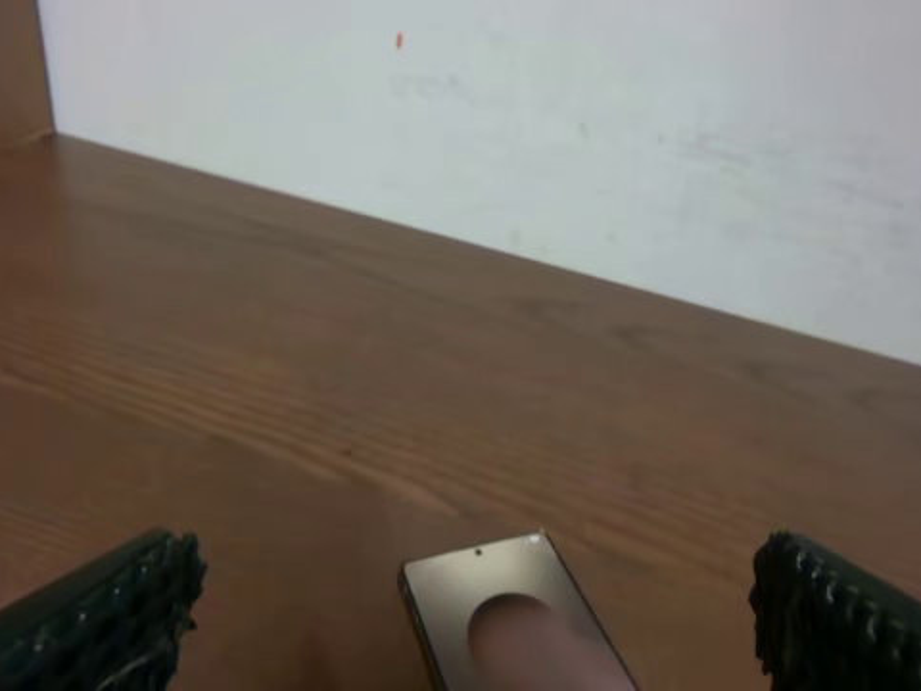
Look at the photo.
Work out how far the gripper fingertips are from the phone at (509,632).
(A) 97 millimetres (B) 351 millimetres (C) 185 millimetres
Answer:
(C) 185 millimetres
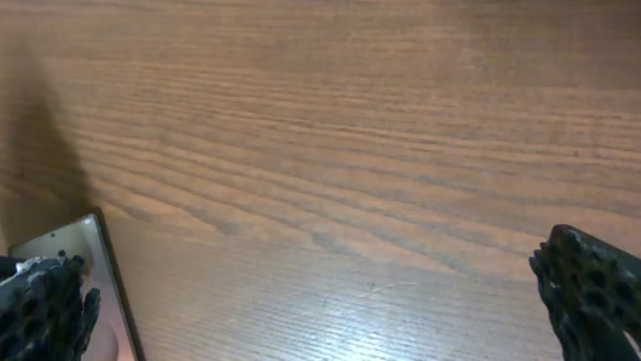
Work out how far the gripper fingertips are from the phone at (118,346).
(A) 704 millimetres (B) 348 millimetres
Answer:
(B) 348 millimetres
